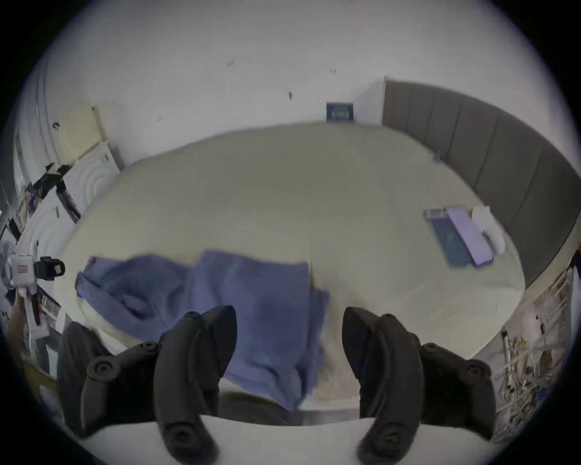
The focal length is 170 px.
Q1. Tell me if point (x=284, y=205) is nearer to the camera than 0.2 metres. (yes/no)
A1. No.

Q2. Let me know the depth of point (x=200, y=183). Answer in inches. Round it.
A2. Around 19 inches.

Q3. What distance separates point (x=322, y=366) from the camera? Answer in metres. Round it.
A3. Its depth is about 0.17 metres.

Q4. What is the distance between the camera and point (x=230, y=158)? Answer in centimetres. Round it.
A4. About 58 centimetres from the camera.

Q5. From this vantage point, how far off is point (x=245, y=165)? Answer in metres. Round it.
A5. That's 0.52 metres.

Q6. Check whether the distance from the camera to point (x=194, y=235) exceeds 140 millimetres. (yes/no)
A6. Yes.

